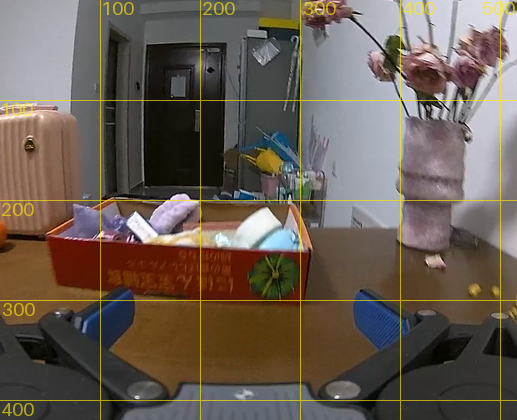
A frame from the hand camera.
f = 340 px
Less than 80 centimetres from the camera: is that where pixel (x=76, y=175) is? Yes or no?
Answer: Yes
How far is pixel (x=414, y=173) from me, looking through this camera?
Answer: About 56 centimetres
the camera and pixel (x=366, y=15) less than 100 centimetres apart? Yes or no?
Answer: No
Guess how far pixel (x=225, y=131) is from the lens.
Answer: About 478 centimetres
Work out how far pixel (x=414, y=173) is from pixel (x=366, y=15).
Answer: About 116 centimetres
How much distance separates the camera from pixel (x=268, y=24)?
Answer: About 296 centimetres
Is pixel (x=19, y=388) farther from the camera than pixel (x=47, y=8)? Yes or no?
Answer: No
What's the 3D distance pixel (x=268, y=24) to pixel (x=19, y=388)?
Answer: About 345 centimetres
